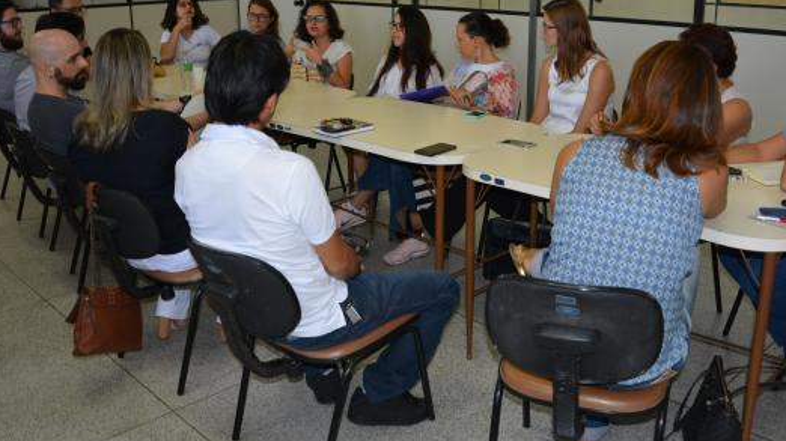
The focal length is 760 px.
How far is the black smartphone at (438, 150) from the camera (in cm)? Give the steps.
Edges: (417, 154), (454, 144)
Physical size parallel to the image plane ≈ 15.0 cm
Apparent size = sqrt((454 - 417)^2 + (154 - 144)^2) = 38 px
Distance = focal length * physical size / apparent size = 760 * 15.0 / 38 = 300.0 cm
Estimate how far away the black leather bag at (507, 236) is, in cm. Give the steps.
Edges: (480, 240), (550, 240)
Physical size parallel to the image plane ≈ 32.1 cm
Apparent size = 550 - 480 = 70 px
Distance = focal length * physical size / apparent size = 760 * 32.1 / 70 = 348.5 cm
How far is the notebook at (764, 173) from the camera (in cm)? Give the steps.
Edges: (739, 167), (783, 167)
Physical size parallel to the image plane ≈ 14.9 cm
Apparent size = 783 - 739 = 44 px
Distance = focal length * physical size / apparent size = 760 * 14.9 / 44 = 257.4 cm
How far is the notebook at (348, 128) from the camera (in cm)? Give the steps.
Edges: (316, 131), (373, 124)
Physical size parallel to the image plane ≈ 25.2 cm
Apparent size = sqrt((373 - 316)^2 + (131 - 124)^2) = 57 px
Distance = focal length * physical size / apparent size = 760 * 25.2 / 57 = 336.0 cm
